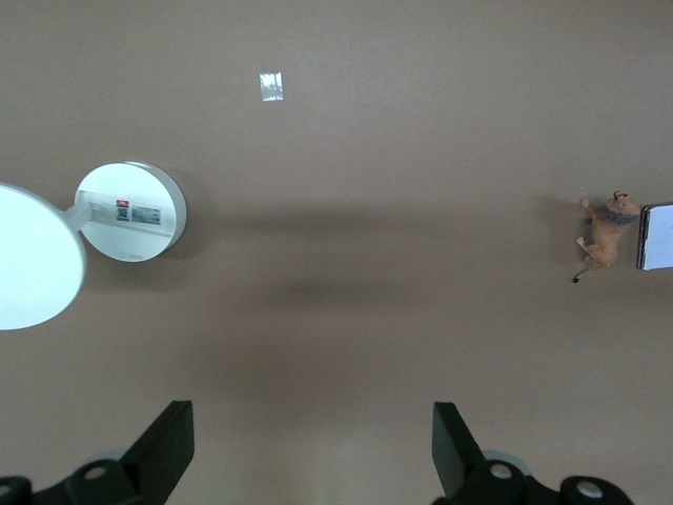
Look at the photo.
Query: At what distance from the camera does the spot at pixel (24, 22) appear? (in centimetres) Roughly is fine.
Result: 44 cm
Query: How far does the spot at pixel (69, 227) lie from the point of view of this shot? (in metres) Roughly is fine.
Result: 0.30 m
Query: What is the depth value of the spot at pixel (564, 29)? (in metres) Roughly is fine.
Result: 0.46 m
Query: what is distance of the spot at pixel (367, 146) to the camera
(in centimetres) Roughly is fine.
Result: 49 cm
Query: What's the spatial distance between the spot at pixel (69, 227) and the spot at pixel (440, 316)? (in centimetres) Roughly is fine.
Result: 44 cm
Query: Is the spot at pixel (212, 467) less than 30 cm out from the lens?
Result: no
